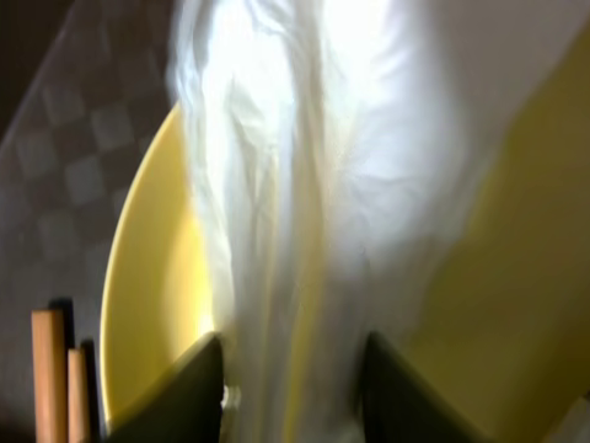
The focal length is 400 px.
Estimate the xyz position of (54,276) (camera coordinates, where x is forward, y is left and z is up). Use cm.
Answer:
(11.6, 7.1, -1.6)

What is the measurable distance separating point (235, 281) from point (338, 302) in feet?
0.085

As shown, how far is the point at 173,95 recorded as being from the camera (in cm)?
11.2

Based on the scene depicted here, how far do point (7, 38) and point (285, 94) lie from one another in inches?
3.47

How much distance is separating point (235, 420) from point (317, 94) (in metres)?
0.081

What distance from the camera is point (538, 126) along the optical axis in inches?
3.95

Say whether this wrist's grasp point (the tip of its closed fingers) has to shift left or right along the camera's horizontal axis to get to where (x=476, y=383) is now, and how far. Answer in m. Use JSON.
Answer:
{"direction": "right", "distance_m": 0.048}

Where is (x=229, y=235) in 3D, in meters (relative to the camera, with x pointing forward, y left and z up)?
(0.100, 0.017, -0.004)

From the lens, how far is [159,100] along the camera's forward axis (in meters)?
0.113

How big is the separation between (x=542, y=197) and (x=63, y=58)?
13.9 centimetres

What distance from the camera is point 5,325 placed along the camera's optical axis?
0.385ft

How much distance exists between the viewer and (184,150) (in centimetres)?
9.7

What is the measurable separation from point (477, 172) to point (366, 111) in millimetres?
32

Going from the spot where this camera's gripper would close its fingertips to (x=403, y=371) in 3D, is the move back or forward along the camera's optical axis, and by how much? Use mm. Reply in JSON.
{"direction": "back", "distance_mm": 22}

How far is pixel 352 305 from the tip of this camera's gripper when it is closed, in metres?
0.021

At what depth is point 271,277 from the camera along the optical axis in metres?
0.097

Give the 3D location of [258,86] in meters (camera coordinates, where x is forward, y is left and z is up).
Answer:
(0.101, 0.009, 0.034)

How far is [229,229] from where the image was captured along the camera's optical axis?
0.100 meters

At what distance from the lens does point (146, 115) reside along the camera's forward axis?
0.373ft

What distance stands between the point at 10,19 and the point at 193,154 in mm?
76

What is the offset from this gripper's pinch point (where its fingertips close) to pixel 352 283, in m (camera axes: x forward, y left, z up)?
(0.001, -0.016, 0.019)

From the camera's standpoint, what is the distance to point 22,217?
118 millimetres

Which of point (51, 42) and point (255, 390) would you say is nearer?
point (255, 390)
